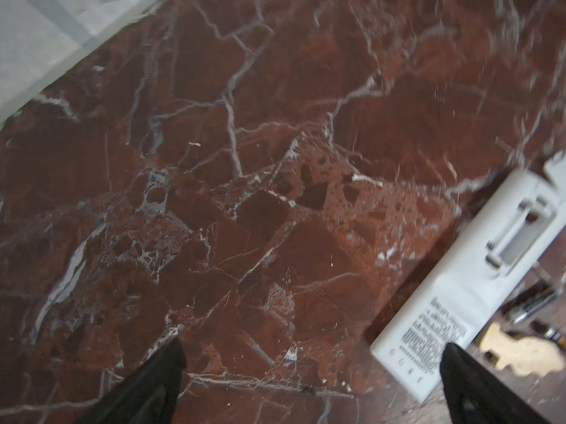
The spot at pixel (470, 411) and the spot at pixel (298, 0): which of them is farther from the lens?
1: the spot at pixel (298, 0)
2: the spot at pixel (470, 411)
1: the spot at pixel (298, 0)
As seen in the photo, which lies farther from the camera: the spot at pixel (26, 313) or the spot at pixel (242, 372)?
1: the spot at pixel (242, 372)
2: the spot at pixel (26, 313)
2: the spot at pixel (26, 313)
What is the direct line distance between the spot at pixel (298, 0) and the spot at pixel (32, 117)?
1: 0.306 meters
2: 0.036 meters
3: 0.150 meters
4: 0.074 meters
1: 0.306 meters
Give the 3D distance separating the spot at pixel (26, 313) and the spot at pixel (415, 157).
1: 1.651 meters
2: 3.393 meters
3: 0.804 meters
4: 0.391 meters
4: 0.391 meters
